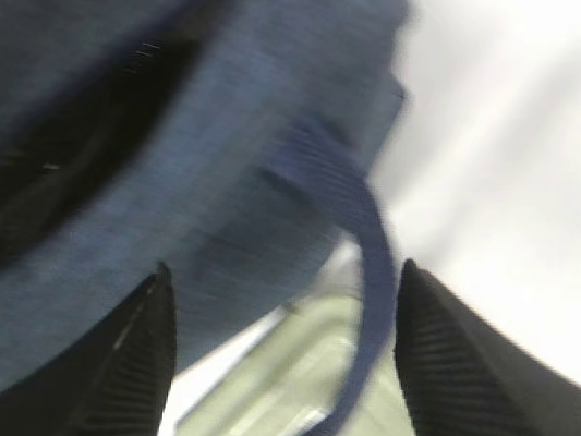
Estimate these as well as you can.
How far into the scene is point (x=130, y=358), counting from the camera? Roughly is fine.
9 centimeters
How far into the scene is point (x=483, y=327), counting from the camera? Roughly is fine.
9 centimeters
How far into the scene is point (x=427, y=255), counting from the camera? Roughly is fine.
30 centimeters
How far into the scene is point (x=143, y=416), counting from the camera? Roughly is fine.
10 centimeters
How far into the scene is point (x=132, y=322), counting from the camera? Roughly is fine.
9 centimeters
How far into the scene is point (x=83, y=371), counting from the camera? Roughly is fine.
8 centimeters
